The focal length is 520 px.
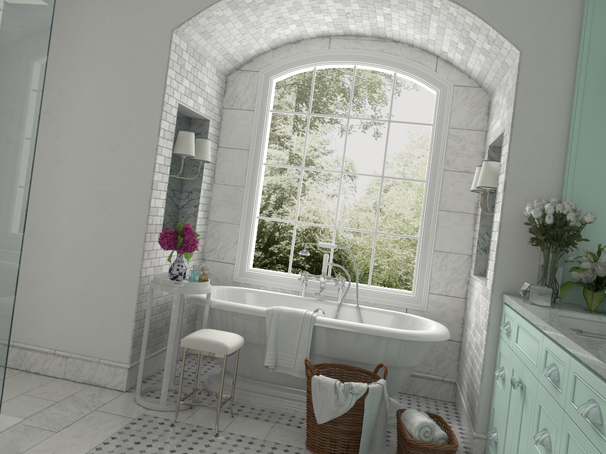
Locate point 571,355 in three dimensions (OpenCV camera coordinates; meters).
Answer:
(1.04, 0.58, 2.03)

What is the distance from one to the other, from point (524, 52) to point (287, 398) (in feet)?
9.80

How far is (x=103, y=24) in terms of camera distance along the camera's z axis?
409cm

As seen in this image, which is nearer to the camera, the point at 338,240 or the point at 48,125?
the point at 48,125

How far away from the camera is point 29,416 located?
10.9 ft

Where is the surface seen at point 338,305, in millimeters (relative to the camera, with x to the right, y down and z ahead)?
(307, 881, 4570)

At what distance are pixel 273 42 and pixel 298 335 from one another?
2.74 metres

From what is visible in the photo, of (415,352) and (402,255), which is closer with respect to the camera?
(415,352)

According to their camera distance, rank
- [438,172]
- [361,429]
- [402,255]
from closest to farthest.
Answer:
[361,429] → [438,172] → [402,255]

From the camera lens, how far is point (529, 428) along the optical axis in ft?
8.04

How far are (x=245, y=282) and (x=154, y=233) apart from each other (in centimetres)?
124

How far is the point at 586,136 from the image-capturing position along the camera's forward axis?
3330 mm

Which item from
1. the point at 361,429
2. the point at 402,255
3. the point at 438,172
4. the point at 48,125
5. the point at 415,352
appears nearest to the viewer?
the point at 361,429

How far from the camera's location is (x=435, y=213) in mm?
4715

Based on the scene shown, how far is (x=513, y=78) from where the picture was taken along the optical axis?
358 cm

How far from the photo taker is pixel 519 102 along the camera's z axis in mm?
3470

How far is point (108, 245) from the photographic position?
13.1 feet

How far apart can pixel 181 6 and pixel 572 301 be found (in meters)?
3.43

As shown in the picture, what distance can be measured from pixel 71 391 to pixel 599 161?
395 cm

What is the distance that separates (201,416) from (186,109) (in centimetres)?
244

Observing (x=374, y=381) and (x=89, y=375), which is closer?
(x=374, y=381)

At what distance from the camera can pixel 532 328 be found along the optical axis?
2.60 meters

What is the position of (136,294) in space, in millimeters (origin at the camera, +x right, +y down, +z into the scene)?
(-1252, 675, 3942)
